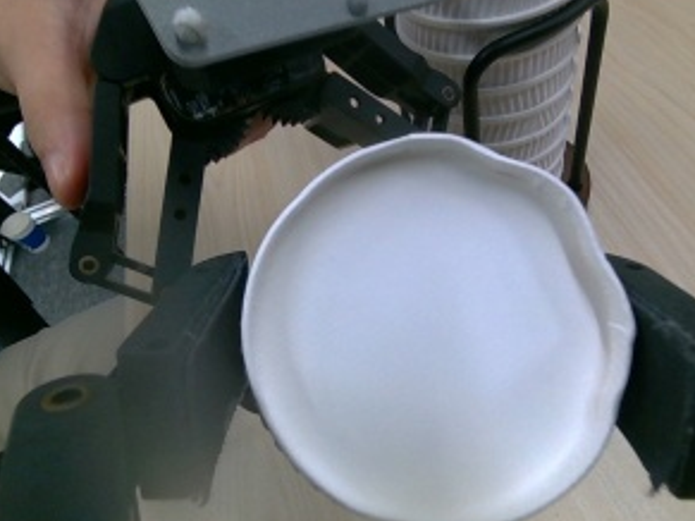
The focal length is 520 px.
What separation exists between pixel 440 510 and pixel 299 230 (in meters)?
0.044

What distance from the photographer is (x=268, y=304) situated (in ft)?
0.243

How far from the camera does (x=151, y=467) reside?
0.071 m

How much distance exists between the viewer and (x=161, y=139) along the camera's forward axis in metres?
0.421

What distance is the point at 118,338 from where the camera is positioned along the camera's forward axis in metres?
0.407

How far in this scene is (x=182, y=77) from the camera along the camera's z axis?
136mm

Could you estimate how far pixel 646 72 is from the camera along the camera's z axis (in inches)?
13.26

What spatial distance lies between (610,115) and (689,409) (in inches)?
12.01

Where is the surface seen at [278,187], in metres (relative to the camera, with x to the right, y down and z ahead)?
(-0.047, -0.050, 0.356)

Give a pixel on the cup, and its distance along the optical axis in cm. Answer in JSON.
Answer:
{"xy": [433, 338], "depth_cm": 7.4}

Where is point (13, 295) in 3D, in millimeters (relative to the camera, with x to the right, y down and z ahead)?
(-310, 32, 489)

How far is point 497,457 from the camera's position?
7.3 centimetres

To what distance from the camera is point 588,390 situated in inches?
2.91

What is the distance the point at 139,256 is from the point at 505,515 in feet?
1.060

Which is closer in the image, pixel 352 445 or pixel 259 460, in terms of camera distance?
pixel 352 445

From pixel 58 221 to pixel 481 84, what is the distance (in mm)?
1497

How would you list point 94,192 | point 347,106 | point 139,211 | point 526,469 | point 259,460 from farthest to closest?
1. point 139,211
2. point 259,460
3. point 347,106
4. point 94,192
5. point 526,469

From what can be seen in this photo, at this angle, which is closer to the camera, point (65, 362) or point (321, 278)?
point (321, 278)
